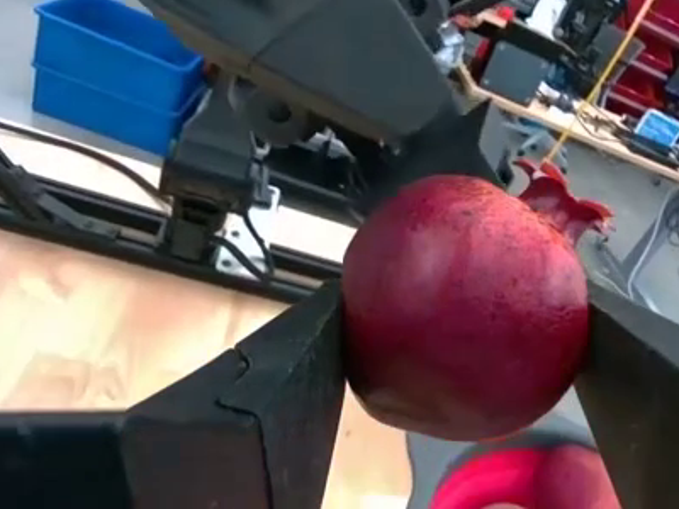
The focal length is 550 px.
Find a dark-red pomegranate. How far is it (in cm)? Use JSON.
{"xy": [465, 306], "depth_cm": 8.3}
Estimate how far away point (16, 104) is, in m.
2.052
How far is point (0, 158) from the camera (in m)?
0.489
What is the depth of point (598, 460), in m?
0.272
